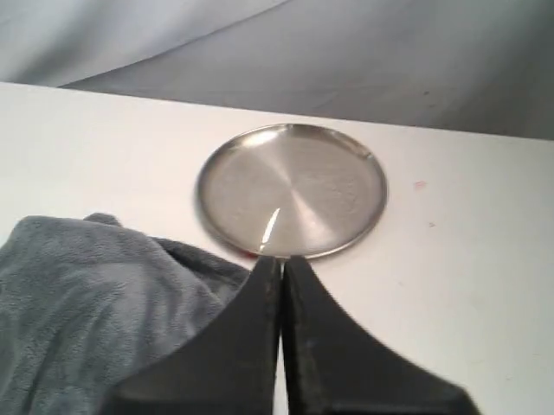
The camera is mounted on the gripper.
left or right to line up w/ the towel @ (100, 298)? Left.
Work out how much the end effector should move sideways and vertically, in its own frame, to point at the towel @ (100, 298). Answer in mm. 146mm to the left, 138mm down.
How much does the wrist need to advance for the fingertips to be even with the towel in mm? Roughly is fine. 207mm.
